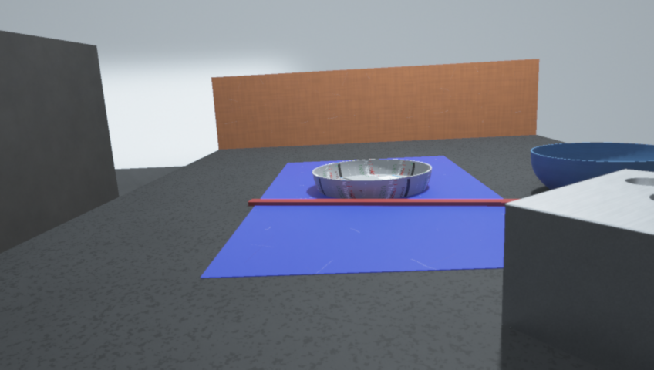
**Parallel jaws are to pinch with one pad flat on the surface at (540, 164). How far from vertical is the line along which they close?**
83°

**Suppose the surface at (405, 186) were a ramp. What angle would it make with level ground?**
75°

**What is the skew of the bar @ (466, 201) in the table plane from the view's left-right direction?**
12°

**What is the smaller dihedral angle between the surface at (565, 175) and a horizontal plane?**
76°

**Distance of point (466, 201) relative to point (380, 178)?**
0.14 m

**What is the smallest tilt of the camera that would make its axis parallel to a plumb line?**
78°

